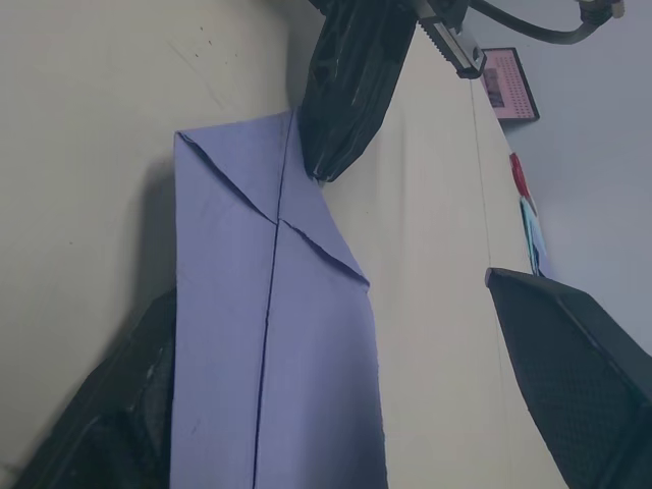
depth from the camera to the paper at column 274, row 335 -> Around 10.0 centimeters
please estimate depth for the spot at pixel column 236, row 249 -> Around 9.8 centimeters
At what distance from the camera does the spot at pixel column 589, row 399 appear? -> Around 6.4 centimeters
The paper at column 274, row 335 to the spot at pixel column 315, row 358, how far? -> Around 1.6 centimeters
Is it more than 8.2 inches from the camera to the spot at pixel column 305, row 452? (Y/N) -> N
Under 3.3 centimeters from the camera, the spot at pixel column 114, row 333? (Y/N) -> N
